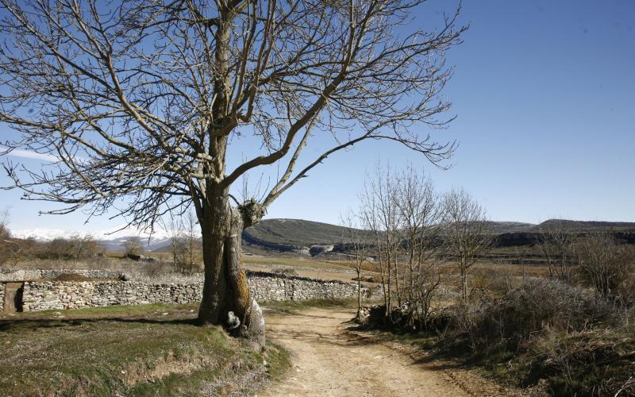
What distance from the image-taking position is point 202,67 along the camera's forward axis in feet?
30.0

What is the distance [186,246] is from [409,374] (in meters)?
30.1

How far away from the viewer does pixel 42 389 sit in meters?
5.80

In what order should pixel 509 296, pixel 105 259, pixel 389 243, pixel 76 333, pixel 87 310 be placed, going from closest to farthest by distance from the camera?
1. pixel 76 333
2. pixel 509 296
3. pixel 87 310
4. pixel 389 243
5. pixel 105 259

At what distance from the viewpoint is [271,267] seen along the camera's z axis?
2117 inches

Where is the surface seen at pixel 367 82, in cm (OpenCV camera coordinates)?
(111, -261, 963)

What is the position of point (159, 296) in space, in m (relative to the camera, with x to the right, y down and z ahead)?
(-7.45, 4.61, 20.17)

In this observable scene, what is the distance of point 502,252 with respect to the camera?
7044 centimetres

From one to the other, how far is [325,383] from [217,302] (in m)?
3.28

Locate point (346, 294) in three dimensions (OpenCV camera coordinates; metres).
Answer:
(2.22, 7.34, 32.94)

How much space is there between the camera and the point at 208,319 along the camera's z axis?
10.6 meters

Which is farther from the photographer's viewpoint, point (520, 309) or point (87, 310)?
point (87, 310)

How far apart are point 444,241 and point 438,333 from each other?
24.8 ft

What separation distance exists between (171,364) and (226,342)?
2021 mm

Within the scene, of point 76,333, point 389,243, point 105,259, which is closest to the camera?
point 76,333

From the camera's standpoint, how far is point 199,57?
9328mm

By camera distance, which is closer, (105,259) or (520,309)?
(520,309)

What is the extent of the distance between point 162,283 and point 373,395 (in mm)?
14597

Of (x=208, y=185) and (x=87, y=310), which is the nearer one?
(x=208, y=185)

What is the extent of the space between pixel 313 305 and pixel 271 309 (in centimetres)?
573

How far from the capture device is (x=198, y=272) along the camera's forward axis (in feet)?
115

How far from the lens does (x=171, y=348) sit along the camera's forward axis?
841cm

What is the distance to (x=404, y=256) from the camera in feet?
60.8
